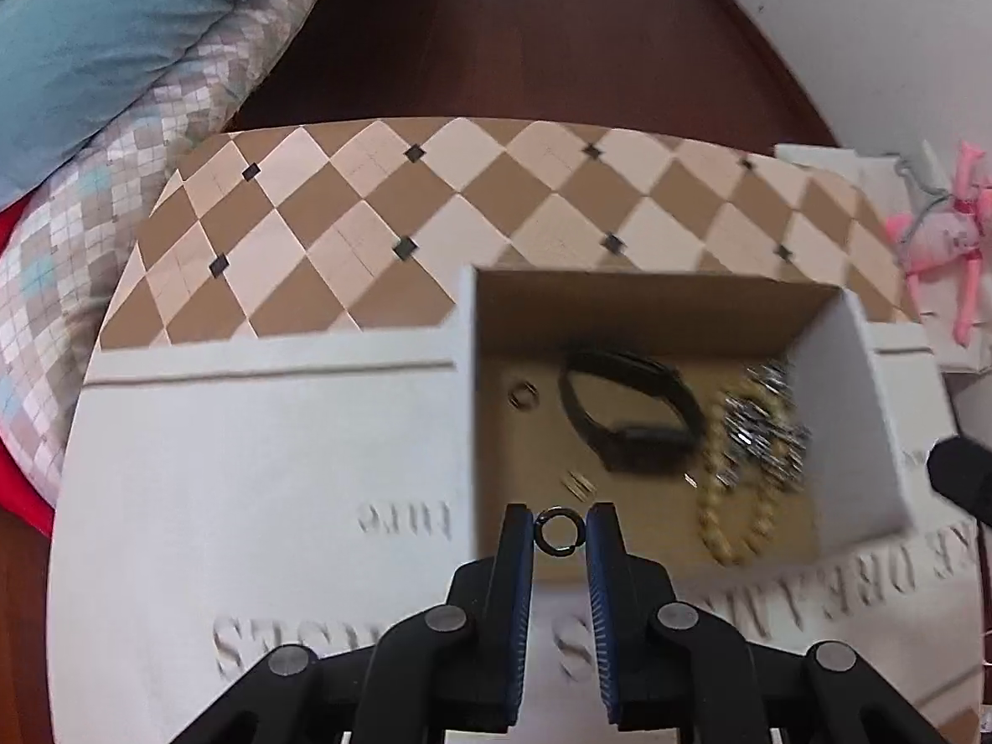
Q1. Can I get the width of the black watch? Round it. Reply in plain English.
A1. Side to side, the width of the black watch is about 7 cm.

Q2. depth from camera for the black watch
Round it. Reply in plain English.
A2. From the lens, the black watch is about 22 cm away.

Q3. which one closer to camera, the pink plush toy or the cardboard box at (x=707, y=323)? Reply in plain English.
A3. Weighing the pink plush toy against the cardboard box at (x=707, y=323) for camera distance, the nearer is the cardboard box.

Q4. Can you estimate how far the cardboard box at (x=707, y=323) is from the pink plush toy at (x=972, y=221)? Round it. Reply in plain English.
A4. The 3D distance between the pink plush toy at (x=972, y=221) and the cardboard box at (x=707, y=323) comes to 72 cm.

